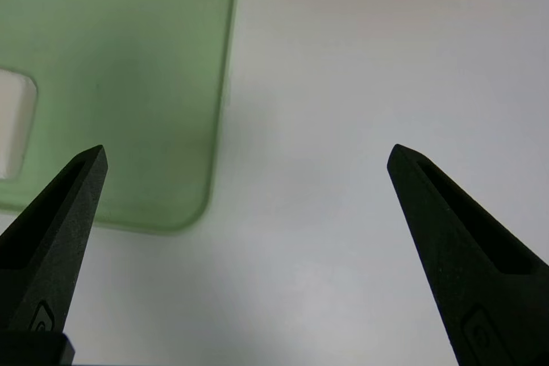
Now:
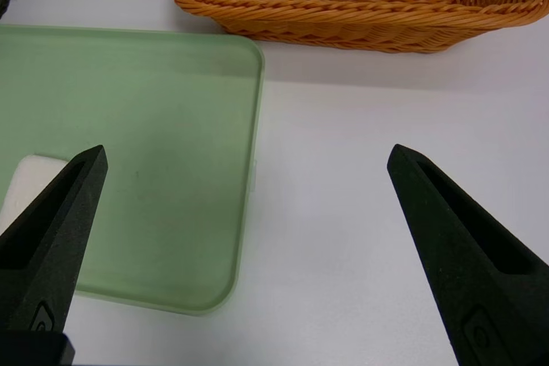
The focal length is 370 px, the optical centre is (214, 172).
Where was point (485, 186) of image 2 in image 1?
[464, 106]
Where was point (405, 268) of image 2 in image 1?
[376, 189]
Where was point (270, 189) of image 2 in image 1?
[244, 107]
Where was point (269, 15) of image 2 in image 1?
out of view
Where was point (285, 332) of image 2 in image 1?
[254, 252]
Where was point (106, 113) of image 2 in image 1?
[56, 15]
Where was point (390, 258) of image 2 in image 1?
[363, 180]
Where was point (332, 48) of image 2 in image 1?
out of view
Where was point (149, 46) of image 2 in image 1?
out of view
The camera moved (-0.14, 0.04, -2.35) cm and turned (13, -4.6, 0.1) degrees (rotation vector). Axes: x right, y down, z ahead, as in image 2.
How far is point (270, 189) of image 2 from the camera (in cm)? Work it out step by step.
Same point in image 1: (244, 107)
Lens distortion: small
With the camera's turn undone = (244, 107) rotated by (-13, 4.6, -0.1) degrees = (274, 191)
Parallax in x = 274 - 270 = 4 px, too small to triangulate
Depth by eye ≈ 33.7 cm
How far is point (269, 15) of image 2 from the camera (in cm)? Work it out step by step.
Same point in image 1: out of view, so can't triangulate
Depth by eye ≈ 29.7 cm
